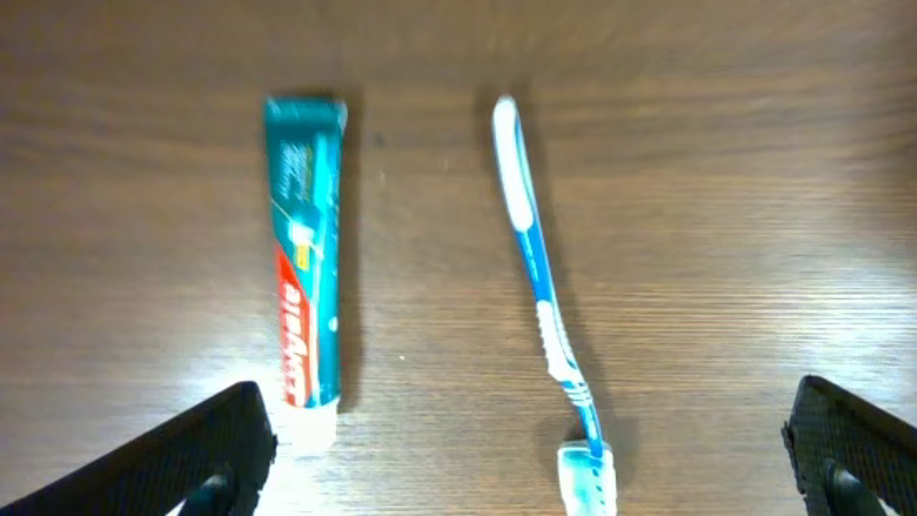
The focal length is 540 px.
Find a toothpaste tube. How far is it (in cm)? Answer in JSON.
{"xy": [305, 122], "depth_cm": 20.1}
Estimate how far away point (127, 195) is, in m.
0.221
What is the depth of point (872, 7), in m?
0.191
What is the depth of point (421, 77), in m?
0.204
